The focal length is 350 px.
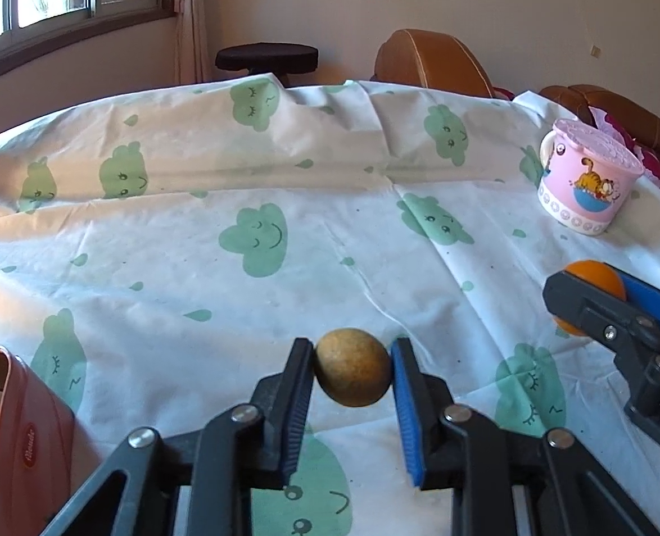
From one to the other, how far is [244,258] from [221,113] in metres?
0.139

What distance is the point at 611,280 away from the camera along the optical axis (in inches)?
4.36

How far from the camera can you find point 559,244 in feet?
0.787

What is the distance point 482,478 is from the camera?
55 millimetres

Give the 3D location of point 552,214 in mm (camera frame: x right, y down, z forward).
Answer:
(212, -51, 275)

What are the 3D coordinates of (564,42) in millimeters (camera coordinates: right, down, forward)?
(1653, -1624, 1634)

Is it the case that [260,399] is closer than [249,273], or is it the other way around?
[260,399]

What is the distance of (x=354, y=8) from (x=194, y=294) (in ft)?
7.613

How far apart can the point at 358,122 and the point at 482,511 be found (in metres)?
0.281

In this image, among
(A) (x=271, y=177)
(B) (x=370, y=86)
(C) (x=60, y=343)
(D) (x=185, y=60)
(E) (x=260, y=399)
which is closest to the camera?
(E) (x=260, y=399)

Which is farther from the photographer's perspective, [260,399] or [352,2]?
[352,2]

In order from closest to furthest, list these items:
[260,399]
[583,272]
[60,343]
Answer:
1. [260,399]
2. [583,272]
3. [60,343]

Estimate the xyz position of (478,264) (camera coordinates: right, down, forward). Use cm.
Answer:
(9.7, -0.2, 21.0)

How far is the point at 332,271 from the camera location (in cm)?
19.7

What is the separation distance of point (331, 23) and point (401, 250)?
2266 millimetres

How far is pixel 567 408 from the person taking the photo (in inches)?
5.30

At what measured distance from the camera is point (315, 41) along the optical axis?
1.927 meters

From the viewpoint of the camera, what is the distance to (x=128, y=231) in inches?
8.12

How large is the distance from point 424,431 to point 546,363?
126 millimetres

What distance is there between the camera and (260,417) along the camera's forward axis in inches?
3.04

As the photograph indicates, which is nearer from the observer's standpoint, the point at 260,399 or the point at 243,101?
the point at 260,399

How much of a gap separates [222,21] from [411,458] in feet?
8.407

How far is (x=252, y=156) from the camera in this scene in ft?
0.827
